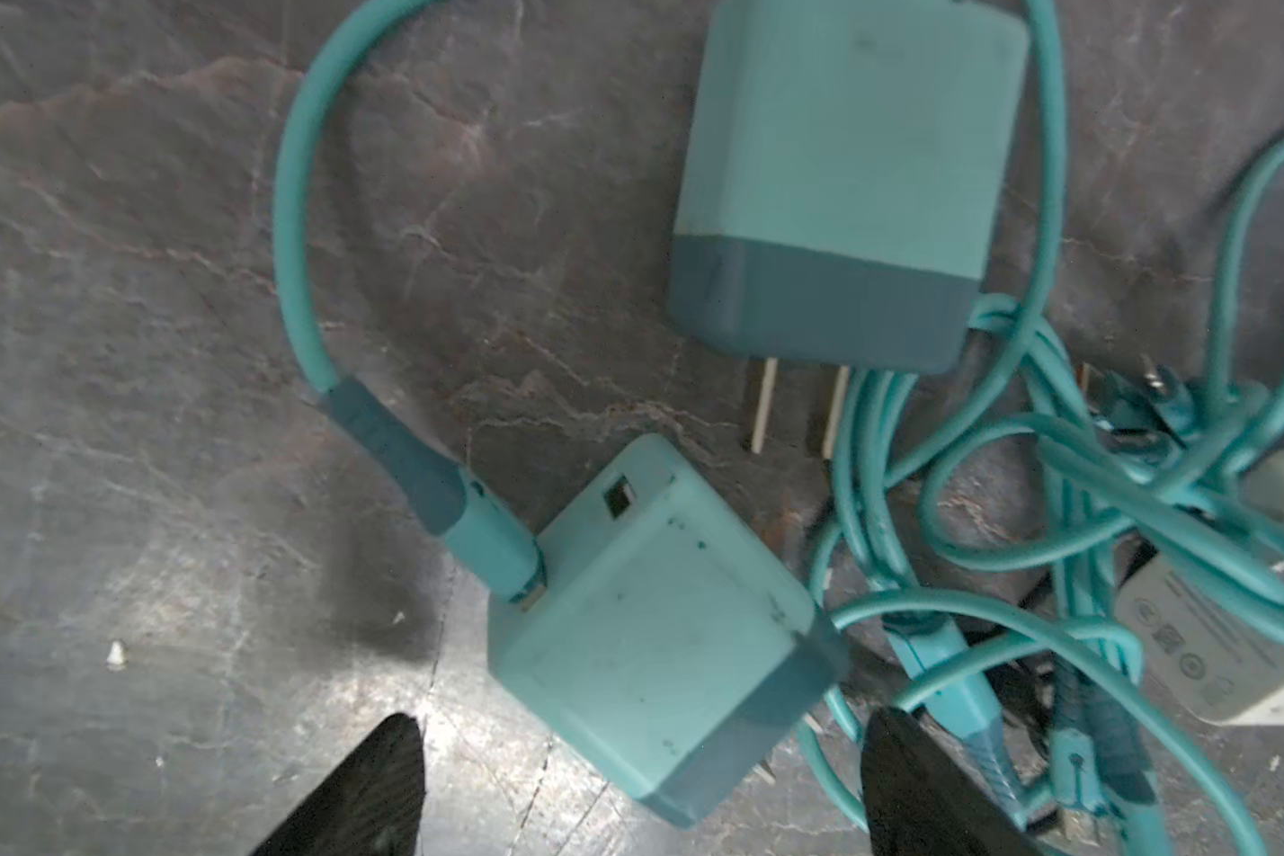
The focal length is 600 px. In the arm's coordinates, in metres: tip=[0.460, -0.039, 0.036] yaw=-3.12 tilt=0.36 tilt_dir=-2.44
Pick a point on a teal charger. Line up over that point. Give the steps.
Teal charger: at (652, 635)
Where the gripper would land: (641, 756)
Error right in the picture ~ 0.000 m
Error up in the picture ~ 0.020 m
Picture right, in the arm's axes = (cos(yaw), sin(yaw)) = (cos(-3.12), sin(-3.12)) = (-1.000, -0.022)
Picture up, in the arm's axes = (-sin(yaw), cos(yaw)) = (0.022, -1.000)
Move = error right * picture right + error up * picture up = 0.000 * (-1.000, -0.022) + 0.020 * (0.022, -1.000) = (0.000, -0.020) m
Goal = tip + move = (0.460, -0.039) + (0.000, -0.020) = (0.460, -0.059) m
Distance to move = sqrt(0.000**2 + (-0.020)**2) = 0.02000 m
Lined up before moving (within 0.02 m)? 0.02000 >= 0.02, so no
